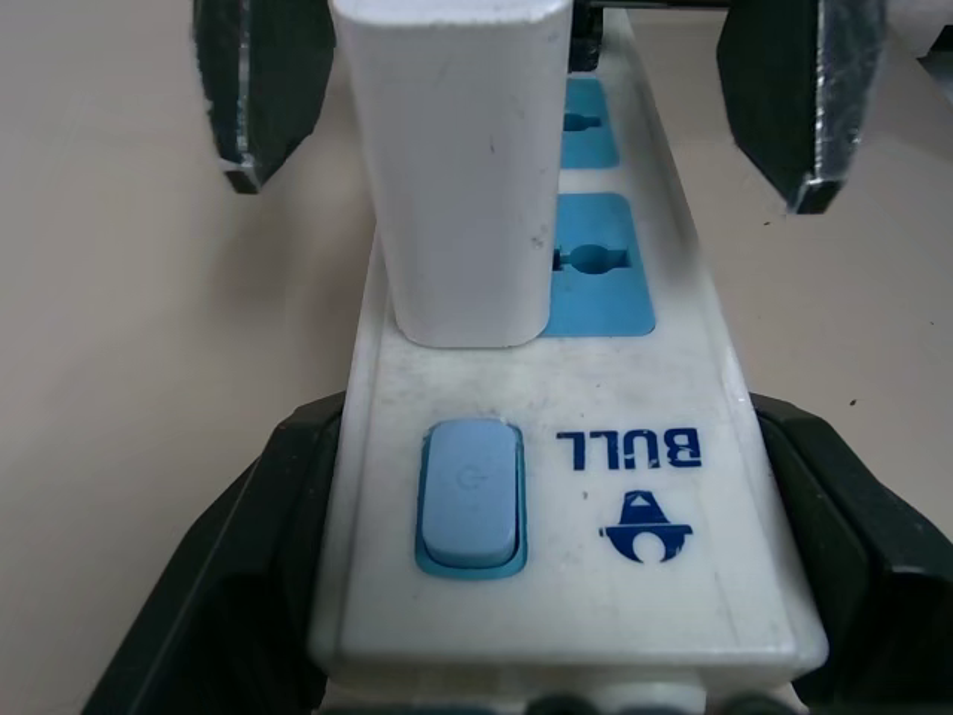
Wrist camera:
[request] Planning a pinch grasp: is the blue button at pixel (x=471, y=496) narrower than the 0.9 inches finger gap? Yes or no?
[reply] yes
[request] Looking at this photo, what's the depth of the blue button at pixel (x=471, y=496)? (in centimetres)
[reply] 6.9 centimetres
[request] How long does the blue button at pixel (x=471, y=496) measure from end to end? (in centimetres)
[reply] 1.8 centimetres
